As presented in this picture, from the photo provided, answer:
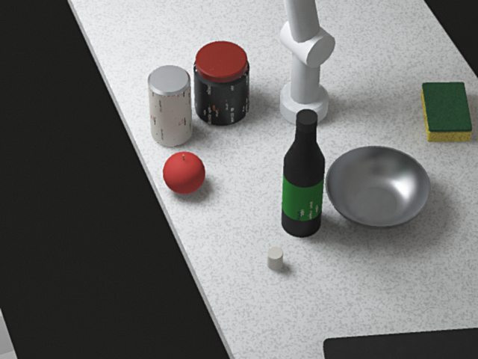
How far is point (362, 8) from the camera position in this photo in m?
2.446

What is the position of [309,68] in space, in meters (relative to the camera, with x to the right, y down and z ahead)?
(0.109, -0.171, 2.189)

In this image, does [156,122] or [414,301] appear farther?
[156,122]

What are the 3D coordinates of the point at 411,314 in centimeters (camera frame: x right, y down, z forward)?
(24.6, 19.2, 202.9)

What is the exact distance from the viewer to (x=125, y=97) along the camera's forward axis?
2307 mm

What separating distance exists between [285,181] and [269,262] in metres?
0.122

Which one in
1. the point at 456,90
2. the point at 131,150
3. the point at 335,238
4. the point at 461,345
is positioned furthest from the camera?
the point at 131,150

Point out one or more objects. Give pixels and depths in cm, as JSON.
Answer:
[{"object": "can", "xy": [170, 105], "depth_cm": 216.2}, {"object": "jar", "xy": [221, 83], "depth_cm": 219.2}]

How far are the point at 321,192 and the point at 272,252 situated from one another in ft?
0.366

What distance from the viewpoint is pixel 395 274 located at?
2.076 metres

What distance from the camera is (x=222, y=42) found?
7.312 ft

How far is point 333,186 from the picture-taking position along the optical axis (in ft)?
7.055

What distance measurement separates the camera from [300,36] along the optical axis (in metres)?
2.131

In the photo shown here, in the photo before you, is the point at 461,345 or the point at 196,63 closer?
the point at 461,345

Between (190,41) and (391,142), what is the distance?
395 millimetres

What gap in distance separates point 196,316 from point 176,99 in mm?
1100

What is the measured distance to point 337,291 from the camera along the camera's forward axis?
6.744 ft

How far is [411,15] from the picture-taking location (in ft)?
7.990
